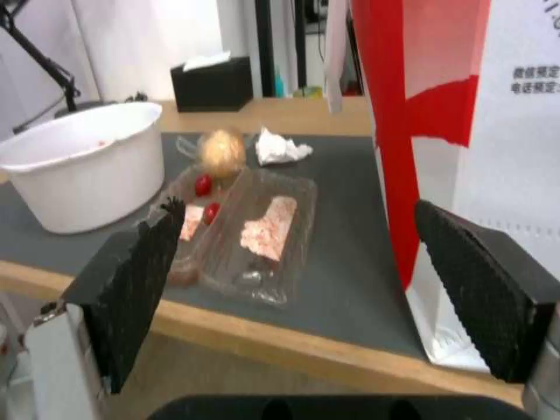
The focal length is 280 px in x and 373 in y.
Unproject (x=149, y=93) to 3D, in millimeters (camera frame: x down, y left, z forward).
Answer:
(-304, 472, 1015)

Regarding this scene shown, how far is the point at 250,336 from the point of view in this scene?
263mm

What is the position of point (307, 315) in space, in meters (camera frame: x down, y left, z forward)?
(0.079, -0.025, 0.274)

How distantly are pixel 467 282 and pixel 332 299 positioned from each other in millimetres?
200

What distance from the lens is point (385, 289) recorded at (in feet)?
0.931

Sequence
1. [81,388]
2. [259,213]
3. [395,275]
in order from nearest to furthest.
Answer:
[81,388]
[395,275]
[259,213]

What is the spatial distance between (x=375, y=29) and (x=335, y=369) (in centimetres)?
20.5

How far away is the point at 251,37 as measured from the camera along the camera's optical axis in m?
1.066

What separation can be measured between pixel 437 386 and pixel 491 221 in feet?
0.334

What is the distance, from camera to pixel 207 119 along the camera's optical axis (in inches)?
30.66

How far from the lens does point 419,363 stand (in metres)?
0.226

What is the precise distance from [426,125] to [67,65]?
4.091ft

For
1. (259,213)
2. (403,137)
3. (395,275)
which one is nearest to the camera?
(403,137)

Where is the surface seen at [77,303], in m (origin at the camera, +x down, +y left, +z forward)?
(0.019, 0.052, 0.071)

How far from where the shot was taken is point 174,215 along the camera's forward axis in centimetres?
11.7

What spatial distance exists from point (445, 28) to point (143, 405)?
1.268m

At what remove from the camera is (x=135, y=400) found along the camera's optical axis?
108.2 centimetres

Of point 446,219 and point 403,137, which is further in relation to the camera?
point 403,137

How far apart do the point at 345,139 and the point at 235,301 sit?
0.370m

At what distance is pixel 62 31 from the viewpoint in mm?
974

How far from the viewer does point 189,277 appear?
31.9 centimetres

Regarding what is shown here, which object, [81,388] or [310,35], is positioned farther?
[310,35]

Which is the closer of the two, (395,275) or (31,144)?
(395,275)
